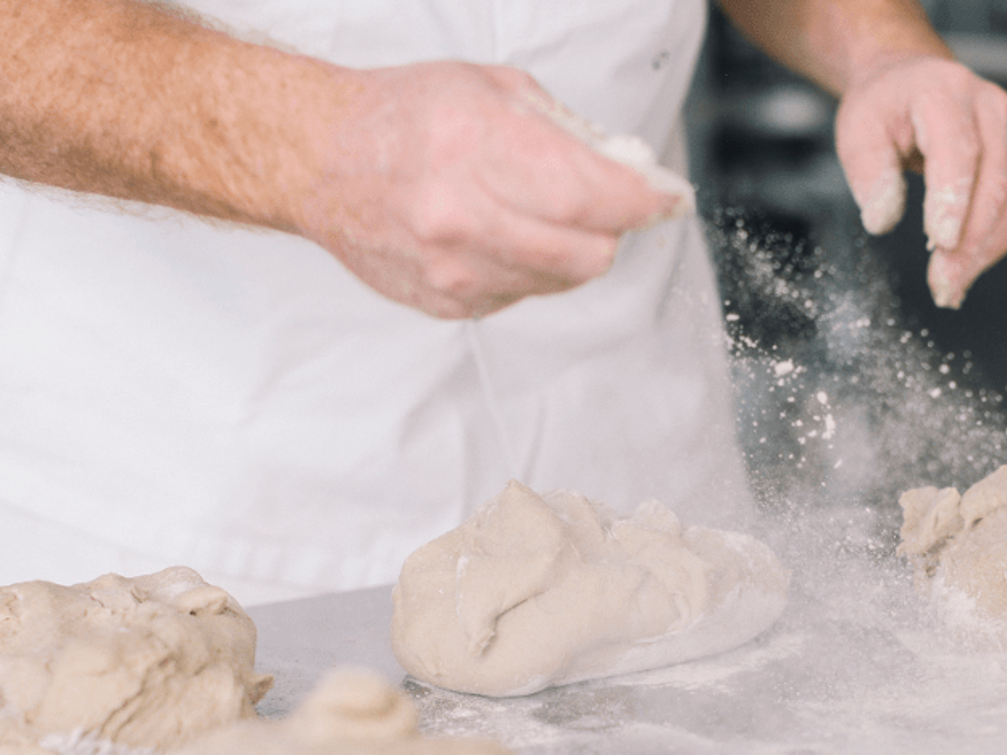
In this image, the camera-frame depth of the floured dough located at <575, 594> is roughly 86.6 cm.
